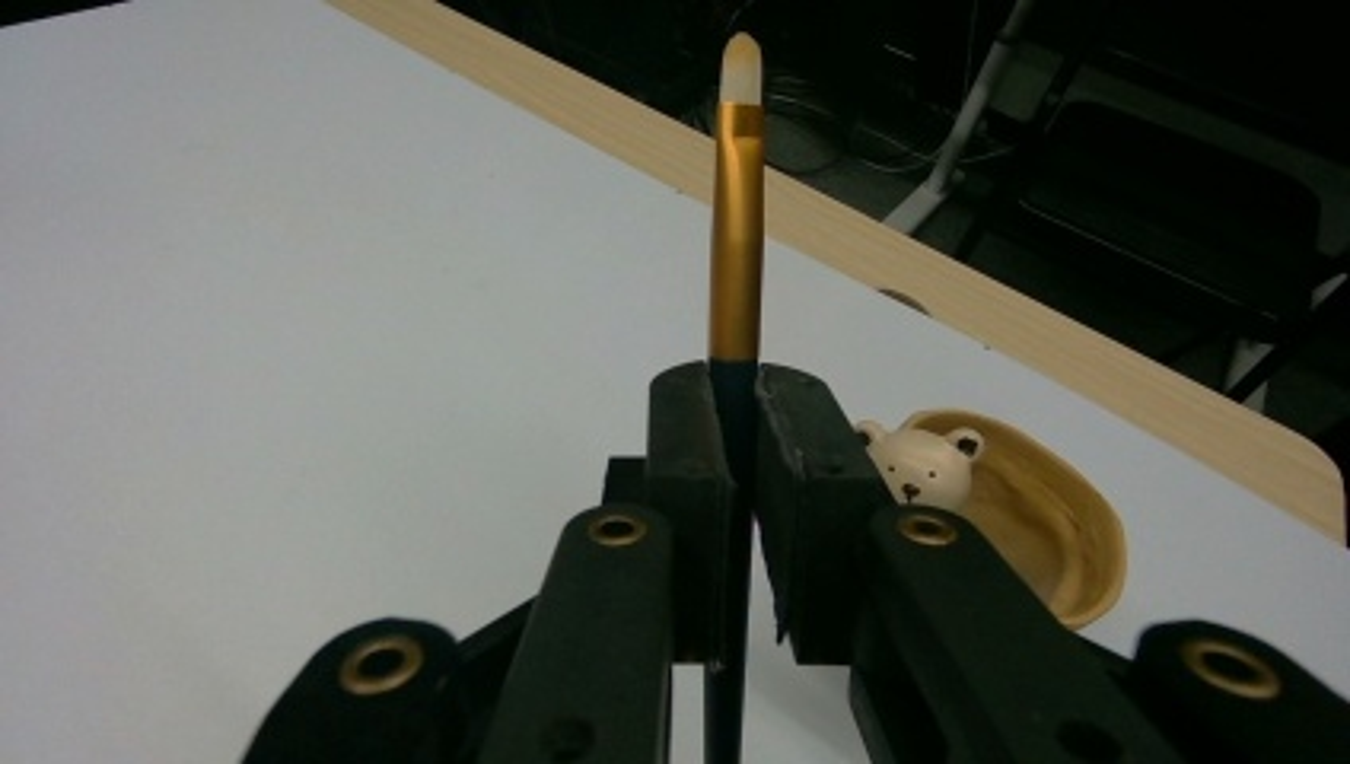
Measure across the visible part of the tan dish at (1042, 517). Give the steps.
Actual size ≈ 8.1 cm
Edges: (906, 424), (1123, 586)
Apparent size = sqrt((1123 - 906)^2 + (586 - 424)^2) = 271 px
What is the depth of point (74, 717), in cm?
20.7
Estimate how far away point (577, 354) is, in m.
0.330
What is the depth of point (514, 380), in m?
0.315
